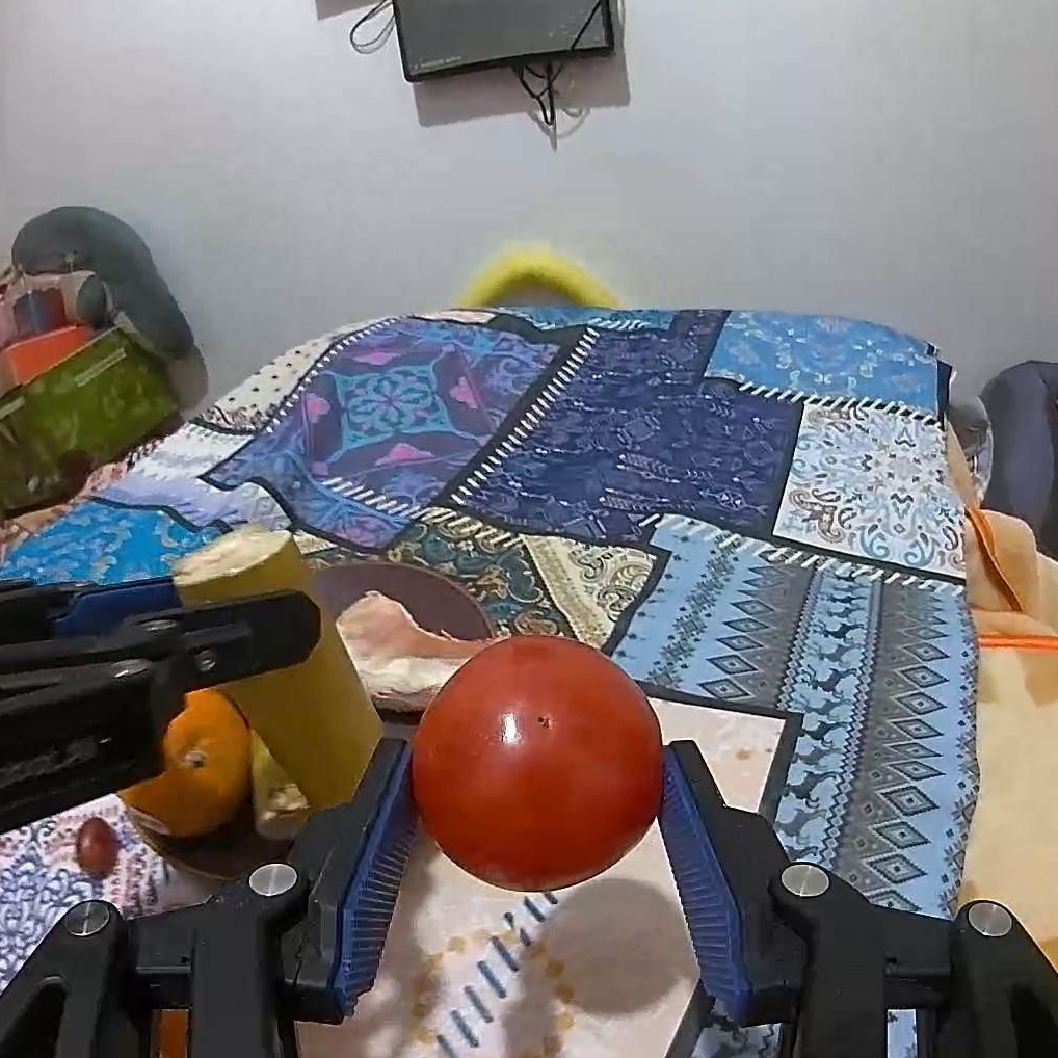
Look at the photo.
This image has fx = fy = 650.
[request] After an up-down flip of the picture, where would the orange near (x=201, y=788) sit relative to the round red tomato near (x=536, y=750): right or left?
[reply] left
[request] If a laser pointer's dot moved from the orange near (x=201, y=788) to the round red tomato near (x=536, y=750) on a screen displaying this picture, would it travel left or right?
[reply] right
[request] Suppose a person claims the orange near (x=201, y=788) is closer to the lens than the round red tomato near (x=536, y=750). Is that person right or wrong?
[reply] wrong
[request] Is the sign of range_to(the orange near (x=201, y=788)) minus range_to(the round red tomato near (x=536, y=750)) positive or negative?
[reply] positive
